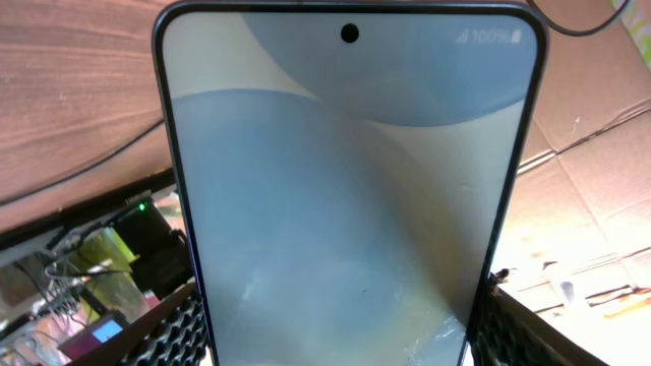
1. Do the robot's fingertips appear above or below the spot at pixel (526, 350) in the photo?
above
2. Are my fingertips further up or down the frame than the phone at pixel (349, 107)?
down
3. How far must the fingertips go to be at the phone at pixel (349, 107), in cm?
5.6
